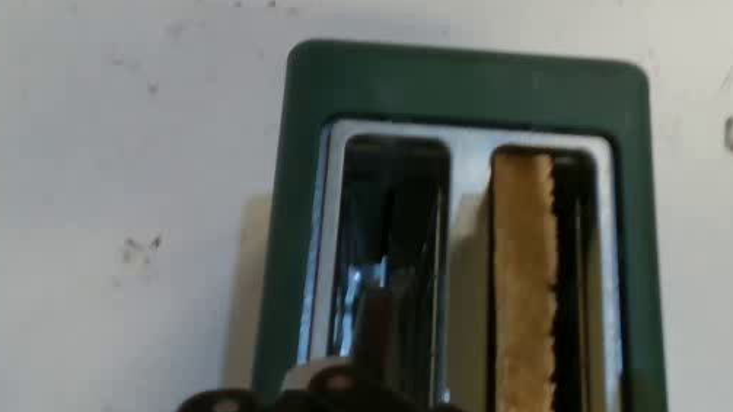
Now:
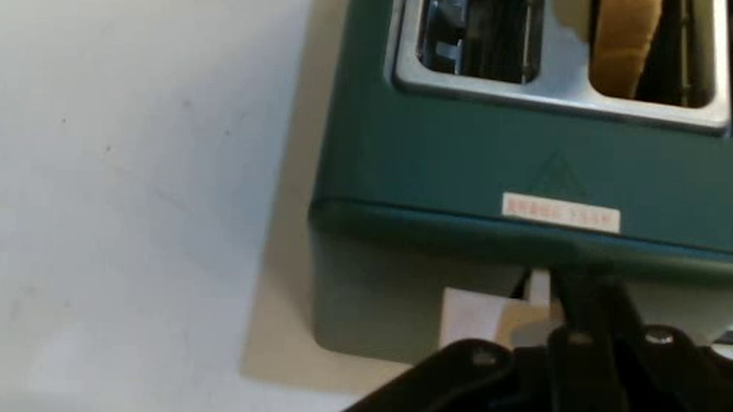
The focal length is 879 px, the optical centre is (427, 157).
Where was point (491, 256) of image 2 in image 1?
out of view
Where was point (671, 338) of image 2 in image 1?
out of view
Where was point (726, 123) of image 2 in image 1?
out of view
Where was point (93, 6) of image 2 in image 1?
[9, 304]
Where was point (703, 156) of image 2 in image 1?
out of view
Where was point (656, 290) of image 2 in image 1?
out of view
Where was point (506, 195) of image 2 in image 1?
out of view
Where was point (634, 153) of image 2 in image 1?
out of view
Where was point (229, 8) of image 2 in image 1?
[150, 290]
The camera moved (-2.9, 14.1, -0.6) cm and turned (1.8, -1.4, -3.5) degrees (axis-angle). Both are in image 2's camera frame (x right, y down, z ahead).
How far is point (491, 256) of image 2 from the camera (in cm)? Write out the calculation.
In image 1: out of view, so can't triangulate
Estimated depth ≈ 22.0 cm
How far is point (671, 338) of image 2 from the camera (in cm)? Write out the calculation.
In image 1: out of view, so can't triangulate
Estimated depth ≈ 13.5 cm
